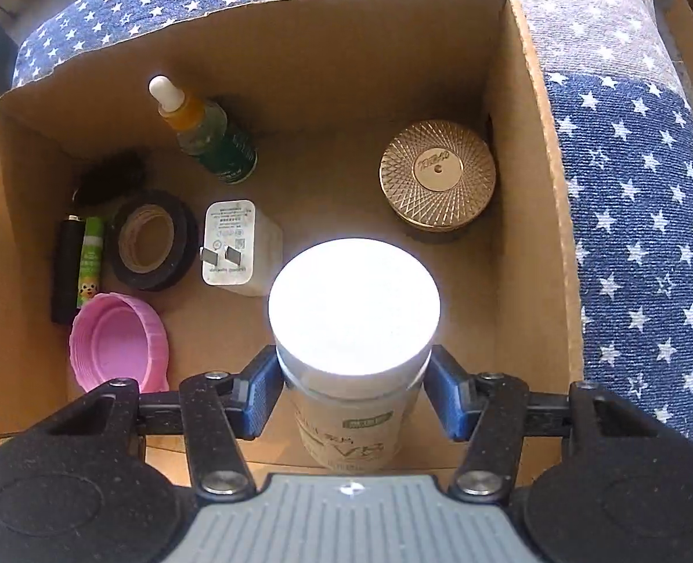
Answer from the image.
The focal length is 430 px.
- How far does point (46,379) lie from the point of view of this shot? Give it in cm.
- 27.9 cm from the camera.
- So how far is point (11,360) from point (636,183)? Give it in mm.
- Roughly 463 mm in a straight line.
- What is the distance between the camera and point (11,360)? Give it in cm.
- I'd say 24.5 cm.
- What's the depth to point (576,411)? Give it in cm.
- About 7.7 cm from the camera.
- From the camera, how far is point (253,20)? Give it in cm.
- About 18.7 cm.
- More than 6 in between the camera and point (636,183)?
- Yes
